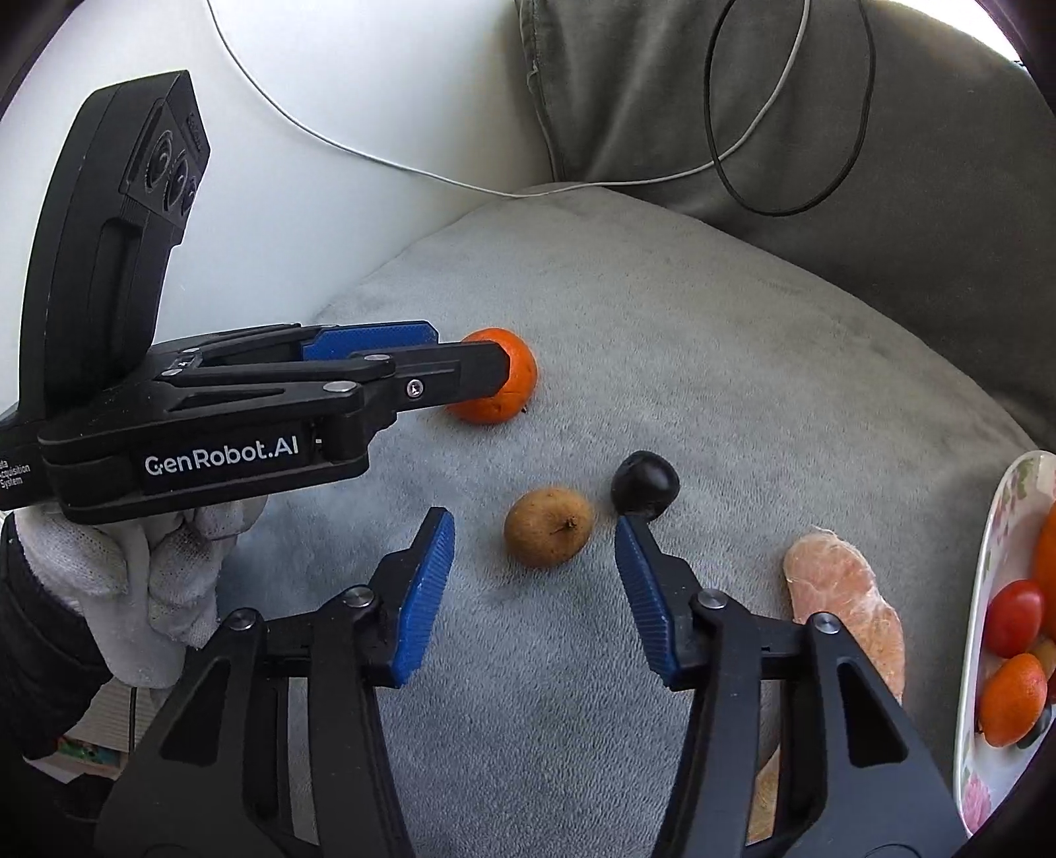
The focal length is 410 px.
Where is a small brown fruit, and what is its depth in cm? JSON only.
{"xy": [548, 527], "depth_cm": 12.0}
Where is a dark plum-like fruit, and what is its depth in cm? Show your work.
Pixel: (645, 484)
Opposite edges: (620, 515), (665, 460)
Span in the image = √((665 − 620)² + (515 − 460)²) = 71 px
Physical span ≈ 2.4 cm
Distance from the camera = focal length × physical span ÷ span in the image = 410 × 2.4 ÷ 71 = 13.9 cm
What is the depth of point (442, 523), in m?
0.108
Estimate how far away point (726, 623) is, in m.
0.066
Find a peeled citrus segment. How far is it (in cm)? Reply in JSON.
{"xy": [845, 607], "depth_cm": 8.5}
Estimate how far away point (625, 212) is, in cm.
25.9
